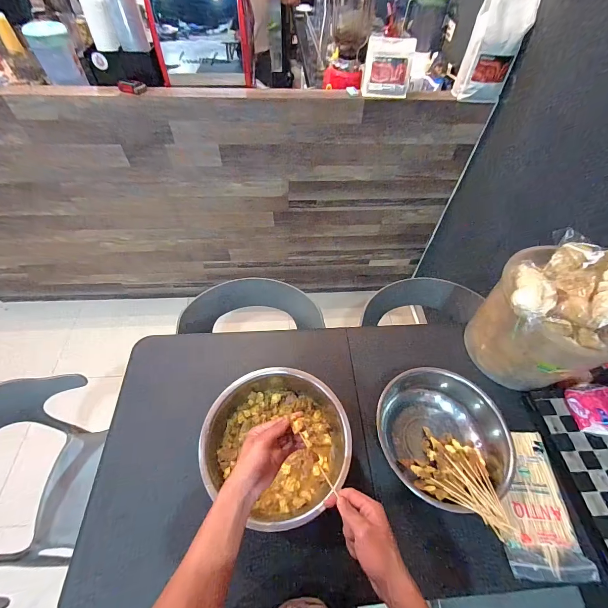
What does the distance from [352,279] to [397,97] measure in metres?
0.928

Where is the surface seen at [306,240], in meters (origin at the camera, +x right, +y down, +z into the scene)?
(0.012, -0.332, 1.596)

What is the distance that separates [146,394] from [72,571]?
0.355m

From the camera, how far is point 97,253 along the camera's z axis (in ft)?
5.056

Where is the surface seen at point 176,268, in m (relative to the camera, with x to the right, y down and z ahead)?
(-0.697, -0.196, 1.675)

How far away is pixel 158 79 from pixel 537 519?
5.389ft

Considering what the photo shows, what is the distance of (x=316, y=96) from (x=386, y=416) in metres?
1.073

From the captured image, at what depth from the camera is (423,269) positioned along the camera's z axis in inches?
67.26

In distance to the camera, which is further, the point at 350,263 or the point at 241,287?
the point at 350,263

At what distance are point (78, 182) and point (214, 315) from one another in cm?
88.4

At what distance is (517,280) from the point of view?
0.648 m

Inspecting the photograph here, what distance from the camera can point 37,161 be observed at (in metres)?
1.188

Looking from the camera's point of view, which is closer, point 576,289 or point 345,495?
point 345,495

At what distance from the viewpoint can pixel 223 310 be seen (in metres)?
0.999

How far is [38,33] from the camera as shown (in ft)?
4.104

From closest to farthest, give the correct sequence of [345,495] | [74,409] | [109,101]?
[345,495] → [109,101] → [74,409]

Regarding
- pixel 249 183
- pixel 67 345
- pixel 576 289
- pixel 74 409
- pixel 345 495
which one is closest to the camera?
pixel 345 495

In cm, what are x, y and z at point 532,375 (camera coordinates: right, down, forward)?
(53.6, 16.7, 71.6)

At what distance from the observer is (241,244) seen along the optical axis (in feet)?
5.216

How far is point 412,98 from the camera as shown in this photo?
3.488ft

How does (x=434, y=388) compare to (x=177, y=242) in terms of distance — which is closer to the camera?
(x=434, y=388)

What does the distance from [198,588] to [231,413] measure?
1.223ft

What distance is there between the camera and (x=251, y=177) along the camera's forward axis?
1274 millimetres
